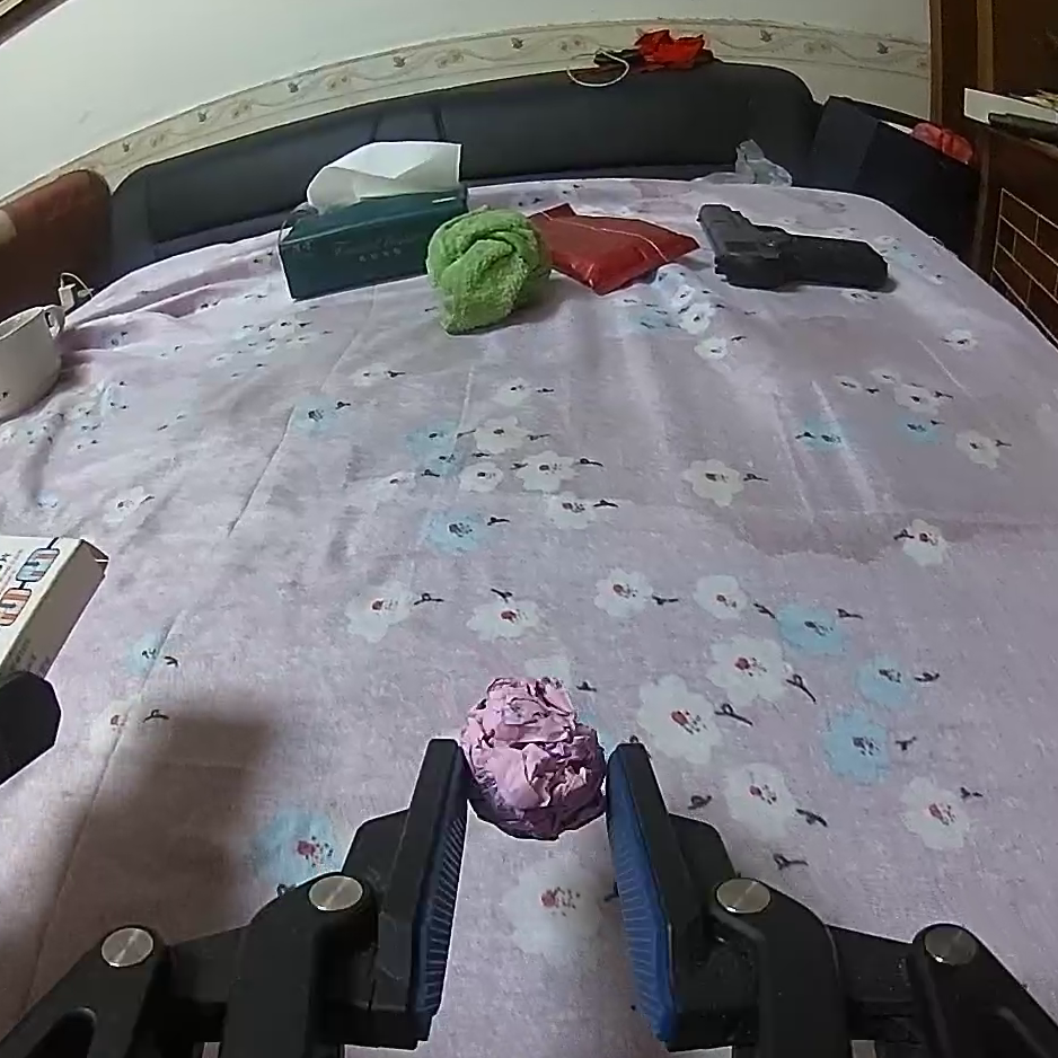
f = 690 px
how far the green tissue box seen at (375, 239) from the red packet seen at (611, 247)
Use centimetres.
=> 17.0
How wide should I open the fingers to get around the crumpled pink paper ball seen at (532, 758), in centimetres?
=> 2.3
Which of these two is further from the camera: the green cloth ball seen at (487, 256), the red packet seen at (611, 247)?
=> red packet
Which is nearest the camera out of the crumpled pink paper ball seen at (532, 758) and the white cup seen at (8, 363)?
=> crumpled pink paper ball
